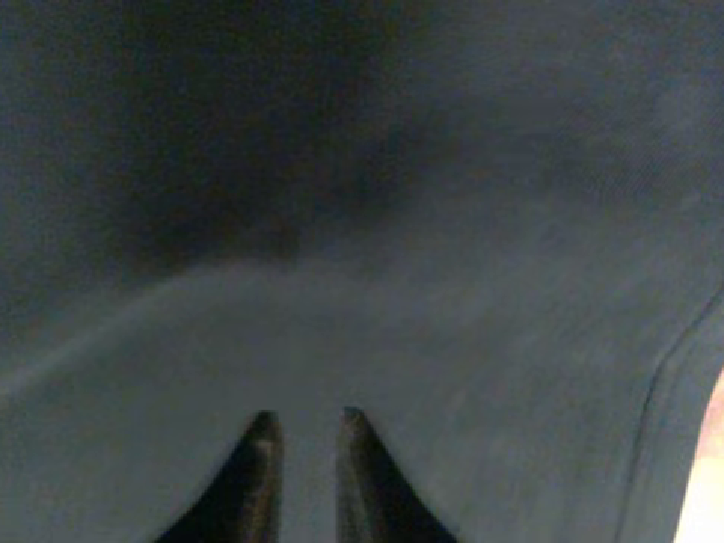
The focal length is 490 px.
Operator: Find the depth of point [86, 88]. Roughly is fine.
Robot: The depth is 5 in.
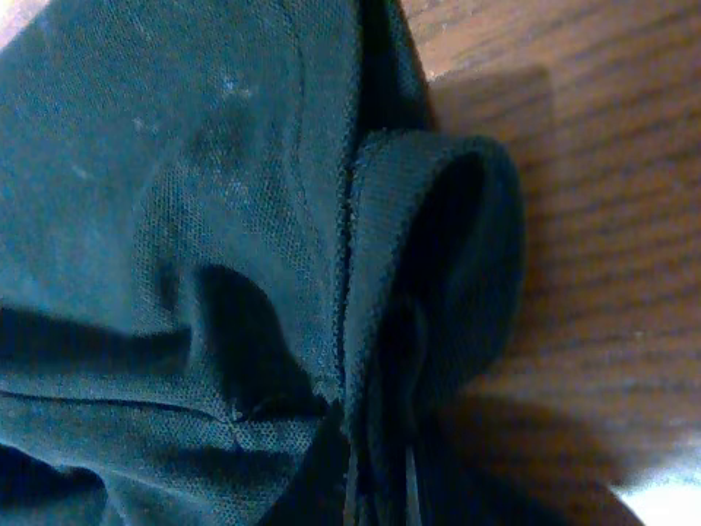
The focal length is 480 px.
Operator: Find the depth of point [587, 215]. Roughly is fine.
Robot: The depth is 3 in.
